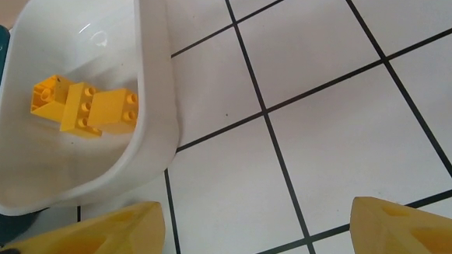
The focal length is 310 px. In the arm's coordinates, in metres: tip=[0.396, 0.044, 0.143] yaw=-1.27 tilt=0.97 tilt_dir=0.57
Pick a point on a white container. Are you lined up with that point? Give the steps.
White container: pixel (152, 92)
Going straight down, the gripper lands at: (328, 236)
Offset right in the image ≈ -0.108 m
Offset up in the image ≈ 0.101 m
Image right, in the arm's axes = (cos(yaw), sin(yaw)) = (cos(-1.27), sin(-1.27)) = (0.296, -0.955)
Image up, in the arm's axes = (-sin(yaw), cos(yaw)) = (0.955, 0.296)
Move = offset right * image right + offset up * image up = -0.108 * (0.296, -0.955) + 0.101 * (0.955, 0.296) = (0.064, 0.133) m
New position = tip + move = (0.396, 0.044) + (0.064, 0.133) = (0.460, 0.177) m
Length of the move = sqrt(0.064^2 + 0.133^2) = 0.148 m
Lined up (within 0.02 m)? 0.148 >= 0.02, so no
